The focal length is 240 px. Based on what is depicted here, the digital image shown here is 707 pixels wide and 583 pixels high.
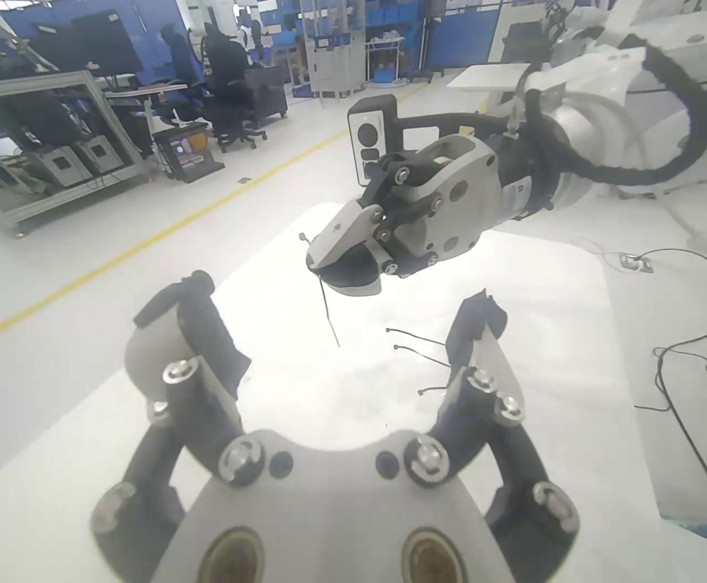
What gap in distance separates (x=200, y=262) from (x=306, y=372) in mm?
1497

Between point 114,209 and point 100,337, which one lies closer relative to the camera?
point 100,337

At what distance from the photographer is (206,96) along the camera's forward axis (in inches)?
119.90

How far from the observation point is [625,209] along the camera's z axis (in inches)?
63.86

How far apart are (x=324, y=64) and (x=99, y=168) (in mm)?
4061

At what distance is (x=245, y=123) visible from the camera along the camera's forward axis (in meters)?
3.39

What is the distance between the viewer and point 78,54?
6.721 feet

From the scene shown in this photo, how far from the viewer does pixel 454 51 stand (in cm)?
436.6

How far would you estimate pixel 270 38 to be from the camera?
4073mm

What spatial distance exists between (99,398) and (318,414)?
0.982 feet

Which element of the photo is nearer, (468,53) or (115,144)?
(115,144)

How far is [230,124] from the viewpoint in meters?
3.13

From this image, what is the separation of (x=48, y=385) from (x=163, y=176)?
8.017 feet

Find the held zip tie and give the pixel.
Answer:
(326, 307)

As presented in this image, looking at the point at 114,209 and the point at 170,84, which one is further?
the point at 170,84

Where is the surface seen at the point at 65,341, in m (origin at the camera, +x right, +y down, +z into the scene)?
(-1.351, 0.255, 1.211)

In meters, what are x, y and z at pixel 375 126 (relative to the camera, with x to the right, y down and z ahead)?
(0.029, -0.132, 0.198)

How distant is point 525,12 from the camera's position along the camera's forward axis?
3420 millimetres
